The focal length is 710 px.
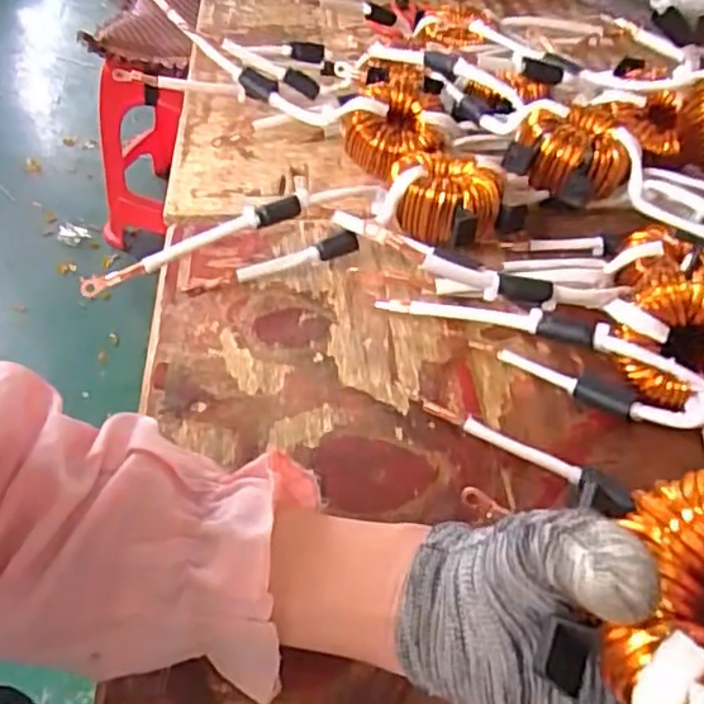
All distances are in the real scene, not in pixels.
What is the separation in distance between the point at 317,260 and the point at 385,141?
0.382ft

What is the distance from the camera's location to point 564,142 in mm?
471

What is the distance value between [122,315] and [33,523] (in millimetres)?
1187

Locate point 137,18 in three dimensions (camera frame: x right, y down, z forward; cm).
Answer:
(-40.8, -63.4, 128.7)

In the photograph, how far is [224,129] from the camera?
598 millimetres

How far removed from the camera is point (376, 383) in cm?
42.8

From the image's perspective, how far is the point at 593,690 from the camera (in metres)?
0.242

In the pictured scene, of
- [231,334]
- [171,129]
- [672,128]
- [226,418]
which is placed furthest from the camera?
[171,129]

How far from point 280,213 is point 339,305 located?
0.071 meters

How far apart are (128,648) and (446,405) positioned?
0.211 metres

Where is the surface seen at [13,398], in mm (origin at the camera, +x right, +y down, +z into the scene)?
(-146, 19, 296)

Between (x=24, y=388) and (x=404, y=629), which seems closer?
(x=404, y=629)

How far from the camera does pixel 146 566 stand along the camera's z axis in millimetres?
283

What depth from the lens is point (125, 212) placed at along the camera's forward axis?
1.433m

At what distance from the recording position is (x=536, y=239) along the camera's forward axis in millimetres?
504

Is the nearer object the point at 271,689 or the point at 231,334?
the point at 271,689

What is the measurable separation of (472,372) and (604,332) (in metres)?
0.079

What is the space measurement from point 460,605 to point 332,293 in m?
0.257

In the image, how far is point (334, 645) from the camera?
0.289m

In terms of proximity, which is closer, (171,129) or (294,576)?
(294,576)

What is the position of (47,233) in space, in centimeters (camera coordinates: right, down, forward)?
(-67.7, -26.4, 151.6)

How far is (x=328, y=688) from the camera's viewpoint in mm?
314

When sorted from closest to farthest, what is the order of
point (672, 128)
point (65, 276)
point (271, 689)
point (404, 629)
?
point (404, 629) → point (271, 689) → point (672, 128) → point (65, 276)
